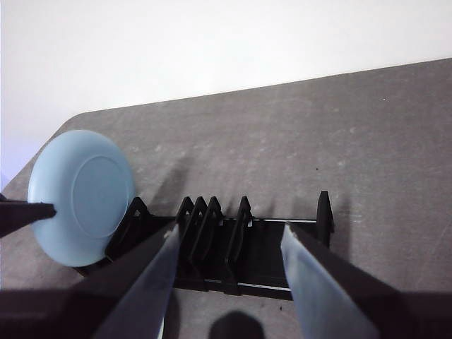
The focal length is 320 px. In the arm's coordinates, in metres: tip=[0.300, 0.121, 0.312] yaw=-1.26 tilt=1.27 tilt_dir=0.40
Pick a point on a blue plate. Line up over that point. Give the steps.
Blue plate: pixel (81, 195)
Where the gripper would land: below the picture
Error right in the picture: about -0.235 m
Error up in the picture: about 0.208 m
Picture right, in the arm's axes = (cos(yaw), sin(yaw)) = (cos(-1.26), sin(-1.26)) = (0.306, -0.952)
Picture up, in the arm's axes = (-sin(yaw), cos(yaw)) = (0.952, 0.306)
Move = error right * picture right + error up * picture up = -0.235 * (0.306, -0.952) + 0.208 * (0.952, 0.306) = (0.126, 0.287) m
Target = tip + move = (0.300, 0.121) + (0.126, 0.287) = (0.426, 0.408) m
Length of the move = sqrt(0.126^2 + 0.287^2) = 0.313 m
Lined up already (within 0.02 m)? 0.313 >= 0.02, so no
